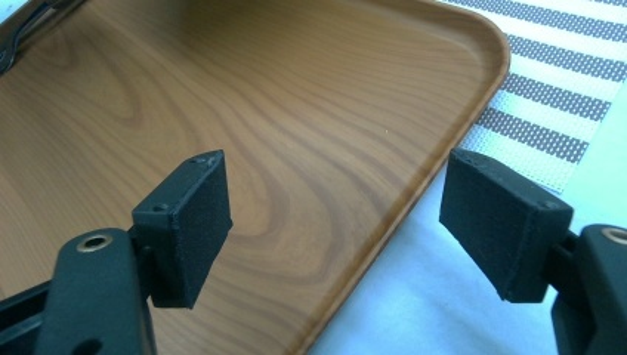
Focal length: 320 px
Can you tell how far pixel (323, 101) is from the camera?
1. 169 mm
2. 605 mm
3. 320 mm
1
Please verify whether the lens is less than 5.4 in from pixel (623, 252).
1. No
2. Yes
2
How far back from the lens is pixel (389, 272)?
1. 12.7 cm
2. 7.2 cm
1
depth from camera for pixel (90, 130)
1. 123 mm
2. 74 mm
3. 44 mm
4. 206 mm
4
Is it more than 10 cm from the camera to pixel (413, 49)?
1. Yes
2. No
1
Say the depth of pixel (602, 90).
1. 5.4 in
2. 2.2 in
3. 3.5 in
1
